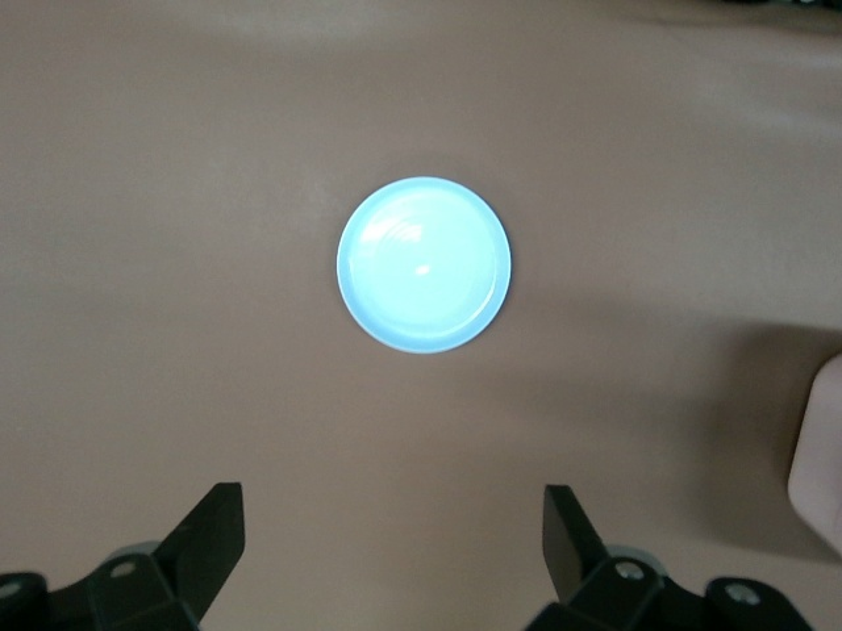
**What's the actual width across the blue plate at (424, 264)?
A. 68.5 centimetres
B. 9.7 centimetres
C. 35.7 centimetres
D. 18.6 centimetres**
D

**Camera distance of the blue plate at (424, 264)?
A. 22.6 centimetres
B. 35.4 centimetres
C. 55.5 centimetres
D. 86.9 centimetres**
C

